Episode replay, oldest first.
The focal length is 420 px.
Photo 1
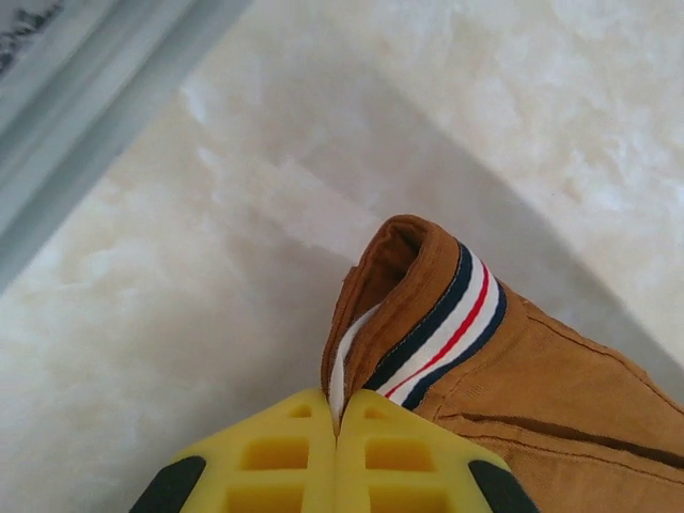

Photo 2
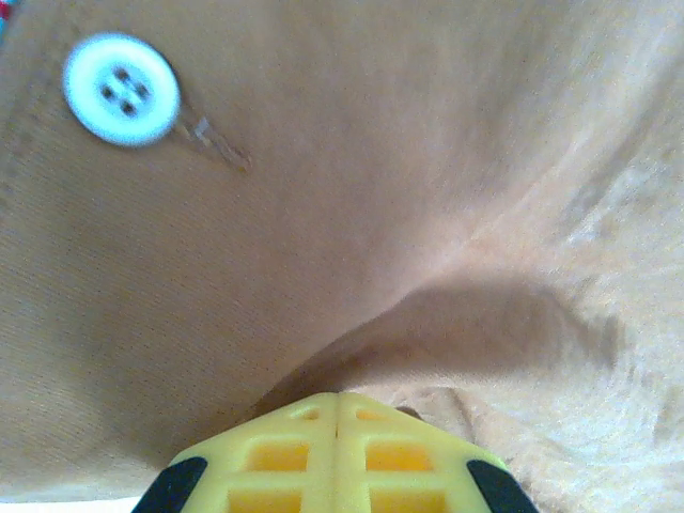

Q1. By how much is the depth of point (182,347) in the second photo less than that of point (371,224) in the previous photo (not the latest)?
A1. 0.069 m

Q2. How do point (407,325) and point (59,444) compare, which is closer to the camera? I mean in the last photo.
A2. point (59,444)

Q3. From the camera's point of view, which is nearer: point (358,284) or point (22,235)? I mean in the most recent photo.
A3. point (22,235)

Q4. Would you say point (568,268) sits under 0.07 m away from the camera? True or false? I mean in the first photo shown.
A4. false

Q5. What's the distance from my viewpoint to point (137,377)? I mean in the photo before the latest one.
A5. 0.141 m

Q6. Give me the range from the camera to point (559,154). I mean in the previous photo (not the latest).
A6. 0.172 m

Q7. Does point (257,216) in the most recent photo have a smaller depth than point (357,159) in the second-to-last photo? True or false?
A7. true

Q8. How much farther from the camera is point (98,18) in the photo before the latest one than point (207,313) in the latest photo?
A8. 0.065 m

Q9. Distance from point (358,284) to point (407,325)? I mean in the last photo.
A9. 0.020 m

